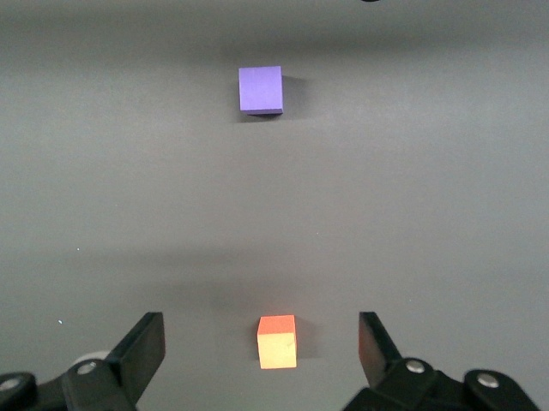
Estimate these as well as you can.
### Tell me if the purple block located at (260, 83) is wider than 14 centimetres. Return a boolean.
False

### Across, is the orange block located at (277, 342) bigger than 9 centimetres? Return a boolean.
False

### In the actual world, the orange block located at (277, 342) is how far from the purple block located at (260, 83)?
Approximately 41.1 centimetres

### At what distance from the camera does the purple block located at (260, 83) appear?
Approximately 48.2 centimetres

### Say the depth of the orange block located at (277, 342).
Approximately 54.9 centimetres

